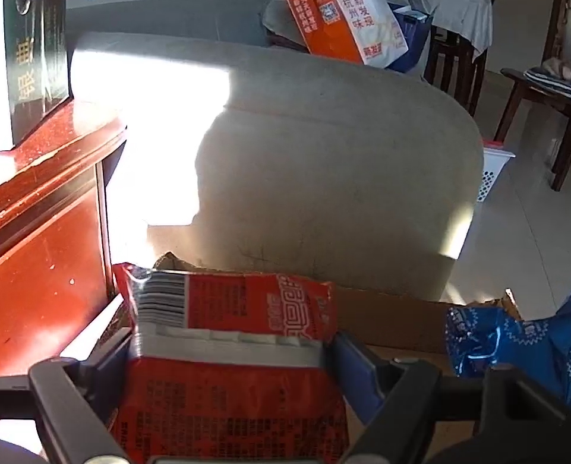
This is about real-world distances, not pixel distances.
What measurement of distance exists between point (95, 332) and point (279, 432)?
0.307 meters

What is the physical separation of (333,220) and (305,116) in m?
0.083

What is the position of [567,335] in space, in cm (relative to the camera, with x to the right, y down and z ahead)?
(11.3, 4.0, 14.7)

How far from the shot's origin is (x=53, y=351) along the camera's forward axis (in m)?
0.332

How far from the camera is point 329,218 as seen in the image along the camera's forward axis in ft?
1.118

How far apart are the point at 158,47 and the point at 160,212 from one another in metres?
0.144

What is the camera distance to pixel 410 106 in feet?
0.966

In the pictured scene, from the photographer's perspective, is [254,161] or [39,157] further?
[254,161]

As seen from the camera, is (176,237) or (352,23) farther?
(352,23)

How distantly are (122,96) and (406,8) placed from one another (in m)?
1.446

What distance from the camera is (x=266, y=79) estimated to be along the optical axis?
0.306 m

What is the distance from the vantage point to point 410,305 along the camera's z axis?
348mm

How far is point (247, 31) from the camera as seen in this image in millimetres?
1318

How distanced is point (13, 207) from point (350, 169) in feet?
0.753

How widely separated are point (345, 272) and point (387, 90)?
148 mm

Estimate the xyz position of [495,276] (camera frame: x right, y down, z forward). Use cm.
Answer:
(56.4, 11.6, 108.9)

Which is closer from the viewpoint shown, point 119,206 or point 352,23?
point 119,206

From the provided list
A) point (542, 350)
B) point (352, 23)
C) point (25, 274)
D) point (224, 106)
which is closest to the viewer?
point (542, 350)

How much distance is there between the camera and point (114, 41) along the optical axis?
330 mm

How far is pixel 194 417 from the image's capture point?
11.4 centimetres

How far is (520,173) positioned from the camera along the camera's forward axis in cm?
181.5

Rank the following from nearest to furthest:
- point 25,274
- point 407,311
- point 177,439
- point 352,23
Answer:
1. point 177,439
2. point 25,274
3. point 407,311
4. point 352,23

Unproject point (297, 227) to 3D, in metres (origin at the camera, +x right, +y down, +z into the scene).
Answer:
(0.010, -0.004, 0.351)
